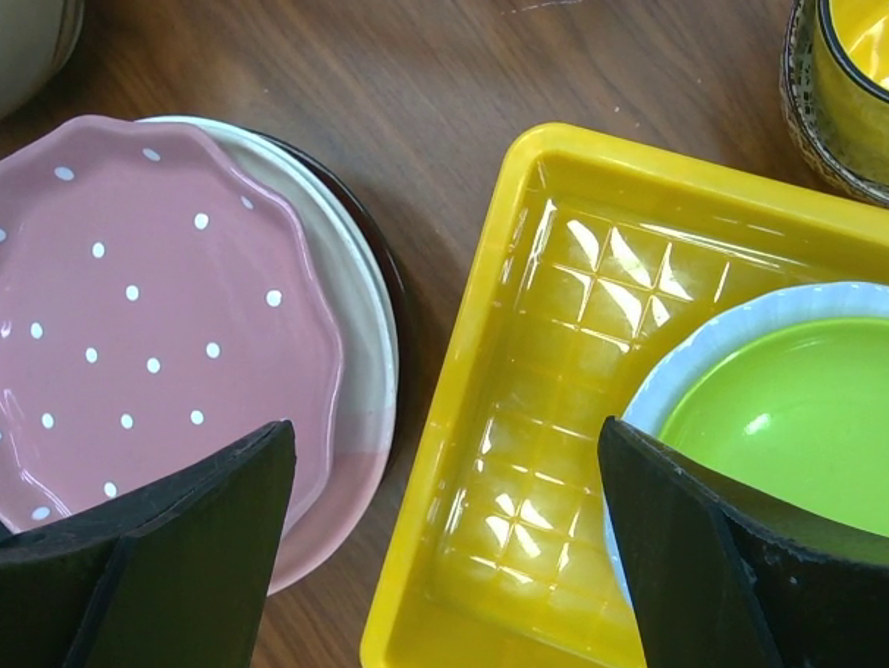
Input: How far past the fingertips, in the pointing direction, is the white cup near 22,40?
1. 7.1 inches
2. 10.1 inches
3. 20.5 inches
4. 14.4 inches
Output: 1.
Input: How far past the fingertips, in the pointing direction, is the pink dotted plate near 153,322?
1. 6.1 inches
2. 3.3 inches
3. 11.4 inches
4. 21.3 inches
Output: 2.
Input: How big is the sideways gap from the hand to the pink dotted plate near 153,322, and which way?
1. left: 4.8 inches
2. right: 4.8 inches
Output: 1.
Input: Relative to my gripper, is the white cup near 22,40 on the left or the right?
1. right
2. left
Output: 2.
